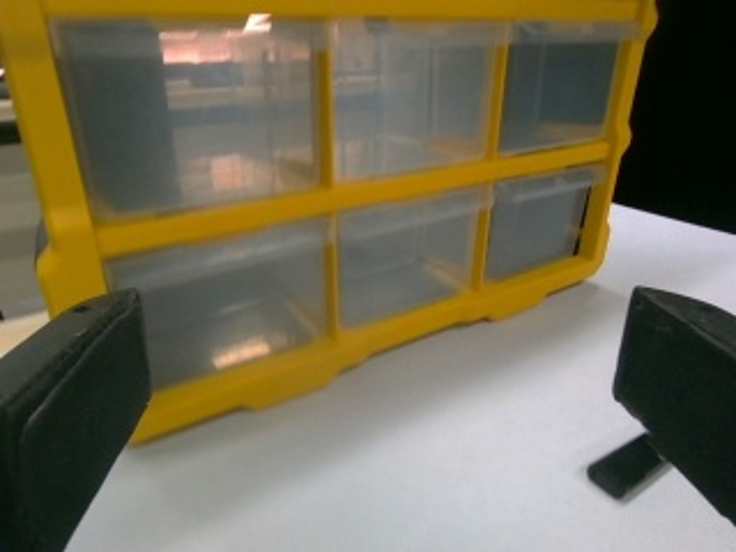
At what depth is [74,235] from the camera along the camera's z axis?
194mm

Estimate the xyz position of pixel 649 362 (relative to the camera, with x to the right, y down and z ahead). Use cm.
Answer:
(4.8, 1.5, 8.9)

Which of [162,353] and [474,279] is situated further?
[474,279]

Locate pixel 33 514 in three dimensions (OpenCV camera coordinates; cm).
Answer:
(-4.1, 2.9, 5.8)

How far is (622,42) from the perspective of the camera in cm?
35.9

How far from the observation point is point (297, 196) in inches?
10.09

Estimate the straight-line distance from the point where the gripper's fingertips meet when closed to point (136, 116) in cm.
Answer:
15.3

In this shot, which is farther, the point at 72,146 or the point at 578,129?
the point at 578,129

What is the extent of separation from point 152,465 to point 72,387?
0.205 metres

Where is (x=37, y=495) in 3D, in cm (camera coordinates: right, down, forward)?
(-4.1, 2.7, 5.9)

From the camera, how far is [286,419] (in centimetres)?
27.7

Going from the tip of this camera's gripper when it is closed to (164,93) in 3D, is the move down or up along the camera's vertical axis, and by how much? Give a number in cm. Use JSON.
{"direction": "up", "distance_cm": 8.6}

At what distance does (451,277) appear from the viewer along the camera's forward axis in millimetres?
358

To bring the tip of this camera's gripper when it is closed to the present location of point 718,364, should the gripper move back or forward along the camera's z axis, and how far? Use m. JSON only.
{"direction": "back", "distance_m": 0.038}

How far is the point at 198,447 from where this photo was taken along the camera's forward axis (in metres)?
0.255

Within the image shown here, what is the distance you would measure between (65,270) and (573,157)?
1.103 ft

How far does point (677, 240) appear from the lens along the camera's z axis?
1.760ft

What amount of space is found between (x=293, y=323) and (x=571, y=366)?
0.182 m

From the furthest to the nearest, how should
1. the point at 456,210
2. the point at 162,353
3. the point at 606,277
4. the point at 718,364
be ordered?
the point at 606,277, the point at 456,210, the point at 162,353, the point at 718,364

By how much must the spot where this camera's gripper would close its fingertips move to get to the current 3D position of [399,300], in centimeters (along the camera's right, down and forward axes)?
(1.9, 0.9, 22.4)

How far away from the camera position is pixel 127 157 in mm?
207

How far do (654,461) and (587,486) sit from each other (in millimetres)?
39

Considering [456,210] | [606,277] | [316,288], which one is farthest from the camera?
[606,277]

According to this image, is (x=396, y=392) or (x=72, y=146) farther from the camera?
(x=396, y=392)

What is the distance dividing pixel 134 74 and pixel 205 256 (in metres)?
0.084

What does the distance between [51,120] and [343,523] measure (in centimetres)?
20.5

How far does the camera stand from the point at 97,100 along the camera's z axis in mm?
192
